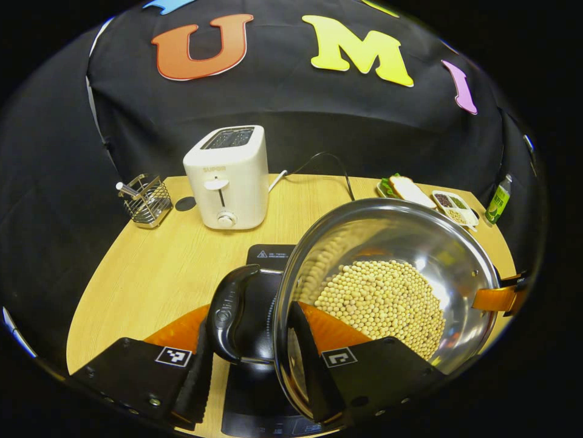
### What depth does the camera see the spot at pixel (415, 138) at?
19.3 in

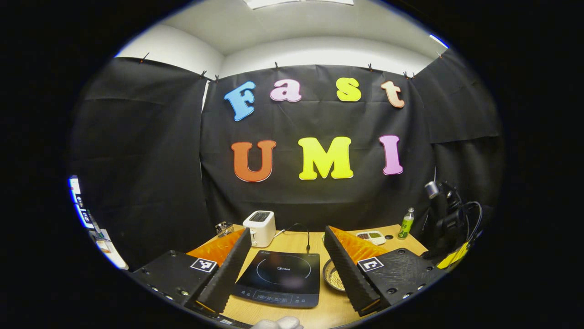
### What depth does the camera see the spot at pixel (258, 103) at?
36.2 in

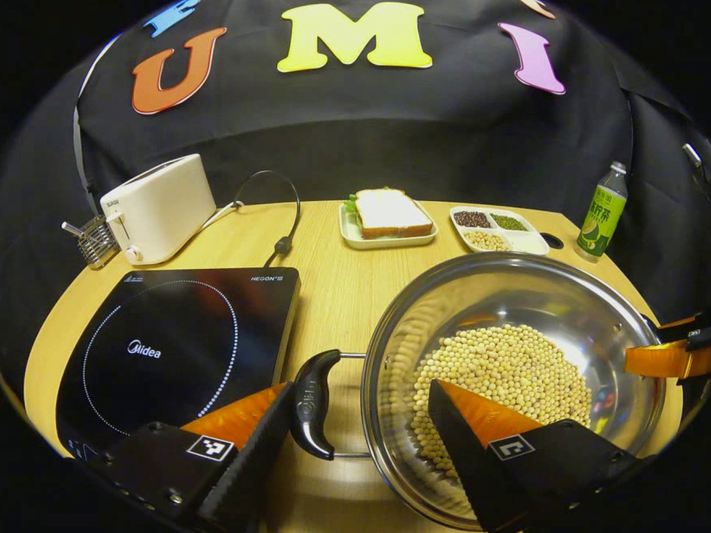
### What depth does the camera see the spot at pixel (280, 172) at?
20.8 in

